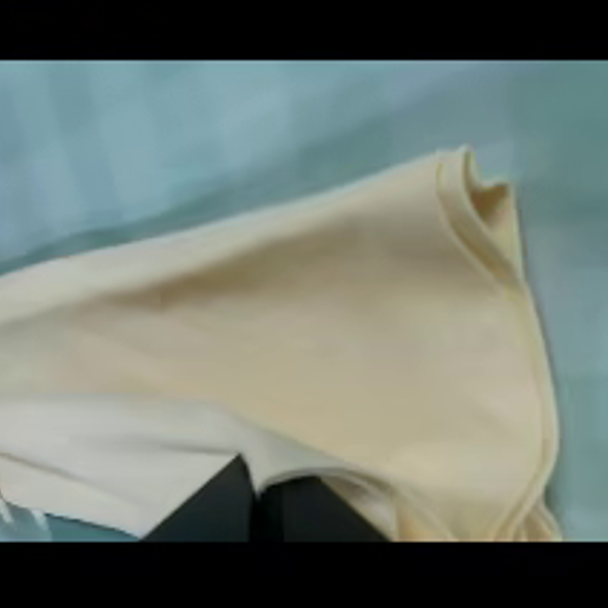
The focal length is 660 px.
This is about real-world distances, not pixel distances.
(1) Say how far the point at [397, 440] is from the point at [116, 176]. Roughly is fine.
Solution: 19 centimetres
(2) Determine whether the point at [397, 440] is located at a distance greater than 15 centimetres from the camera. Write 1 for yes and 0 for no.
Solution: 1
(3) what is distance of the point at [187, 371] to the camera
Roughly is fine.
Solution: 30 centimetres
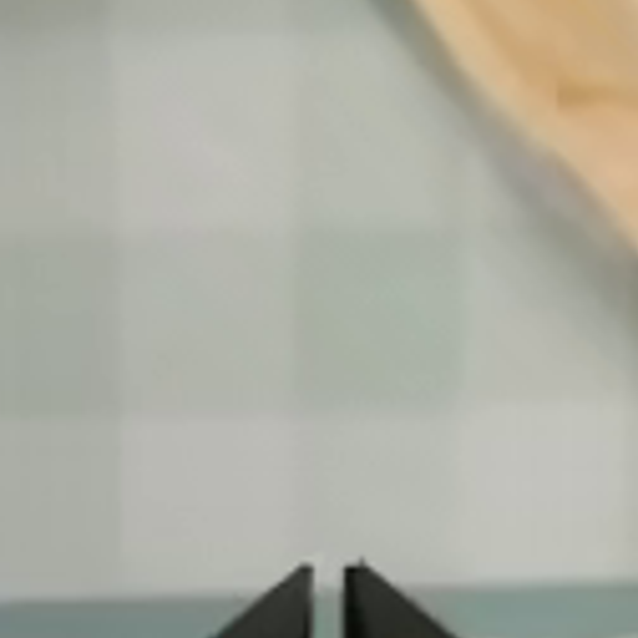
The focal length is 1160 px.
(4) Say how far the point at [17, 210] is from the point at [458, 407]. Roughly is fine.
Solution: 12 centimetres
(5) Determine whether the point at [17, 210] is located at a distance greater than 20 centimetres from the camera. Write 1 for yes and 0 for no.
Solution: 1
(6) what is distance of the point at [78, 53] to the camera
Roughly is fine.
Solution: 28 centimetres
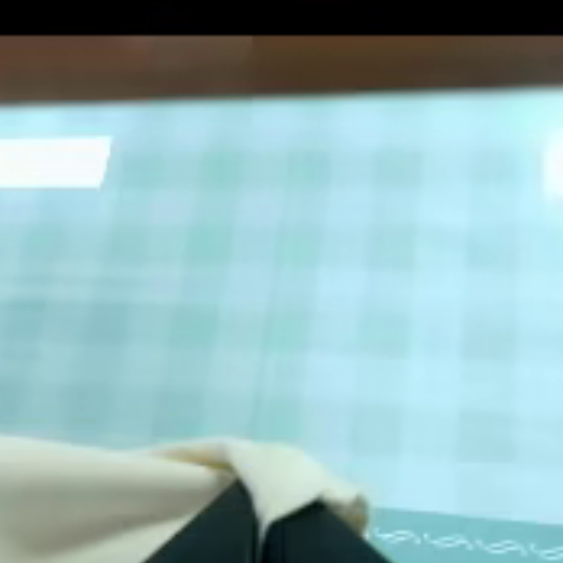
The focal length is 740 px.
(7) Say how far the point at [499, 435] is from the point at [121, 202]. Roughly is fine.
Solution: 40 centimetres
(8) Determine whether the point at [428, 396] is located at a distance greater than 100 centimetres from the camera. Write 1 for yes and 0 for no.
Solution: 0
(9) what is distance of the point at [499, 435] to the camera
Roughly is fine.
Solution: 55 centimetres
